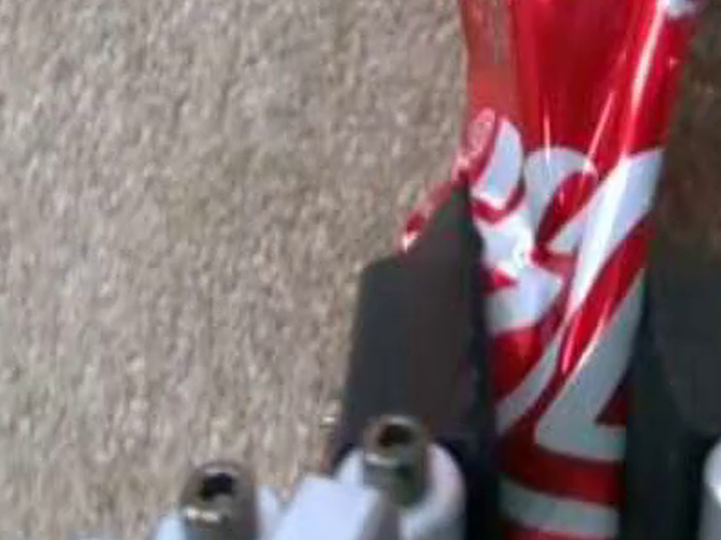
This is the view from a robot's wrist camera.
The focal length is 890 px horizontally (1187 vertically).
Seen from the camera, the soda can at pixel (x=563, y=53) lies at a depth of 3.8 inches.
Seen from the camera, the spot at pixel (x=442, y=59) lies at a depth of 6.1 inches.
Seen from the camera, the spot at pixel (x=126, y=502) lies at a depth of 6.5 inches.
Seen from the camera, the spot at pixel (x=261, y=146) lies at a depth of 6.5 inches.
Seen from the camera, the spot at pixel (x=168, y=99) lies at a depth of 7.0 inches.
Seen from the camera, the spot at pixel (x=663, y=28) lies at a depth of 3.6 inches.
